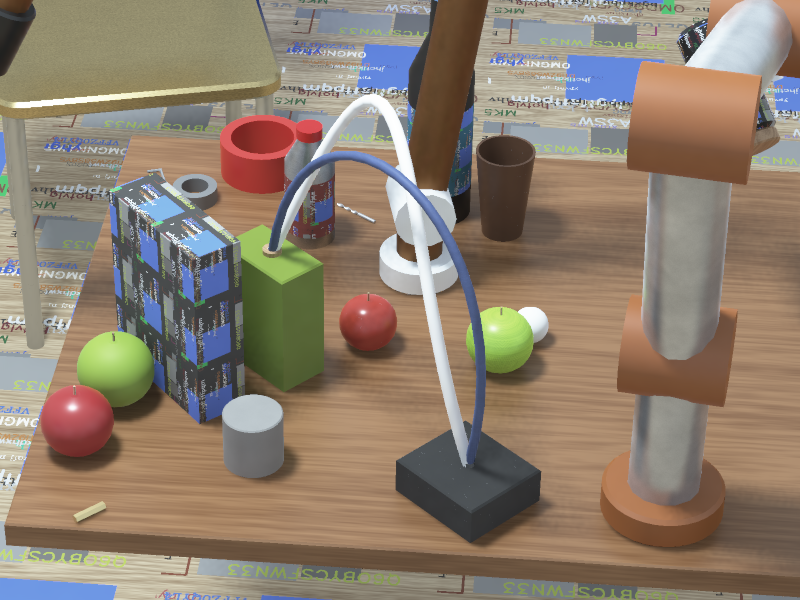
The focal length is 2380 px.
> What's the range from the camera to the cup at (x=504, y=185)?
2.71 meters
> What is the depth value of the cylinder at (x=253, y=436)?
2.38 meters
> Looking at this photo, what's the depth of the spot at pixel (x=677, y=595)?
3.38 meters
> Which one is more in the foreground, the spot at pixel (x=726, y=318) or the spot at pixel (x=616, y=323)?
the spot at pixel (x=726, y=318)
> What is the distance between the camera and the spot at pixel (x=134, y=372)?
2.46 meters
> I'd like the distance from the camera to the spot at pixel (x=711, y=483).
2.36 meters
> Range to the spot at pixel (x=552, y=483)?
2.41 meters
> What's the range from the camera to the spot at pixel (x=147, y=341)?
2.51 meters
